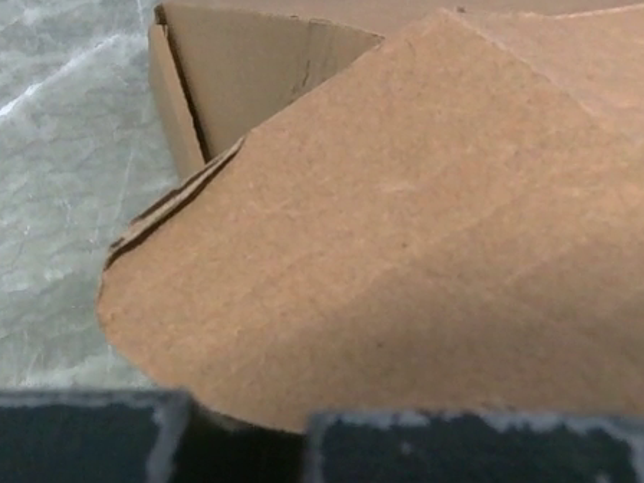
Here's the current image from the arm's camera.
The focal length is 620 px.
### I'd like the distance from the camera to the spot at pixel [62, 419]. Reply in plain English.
The spot at pixel [62, 419] has a depth from the camera of 35 mm.

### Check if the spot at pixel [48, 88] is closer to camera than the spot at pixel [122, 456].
No.

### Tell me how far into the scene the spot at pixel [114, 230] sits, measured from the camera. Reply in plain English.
The camera is separated from the spot at pixel [114, 230] by 274 mm.

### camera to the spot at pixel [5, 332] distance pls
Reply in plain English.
The distance from the camera to the spot at pixel [5, 332] is 257 mm.

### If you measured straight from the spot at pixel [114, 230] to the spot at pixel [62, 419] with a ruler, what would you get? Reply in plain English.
The direct distance between the spot at pixel [114, 230] and the spot at pixel [62, 419] works out to 251 mm.

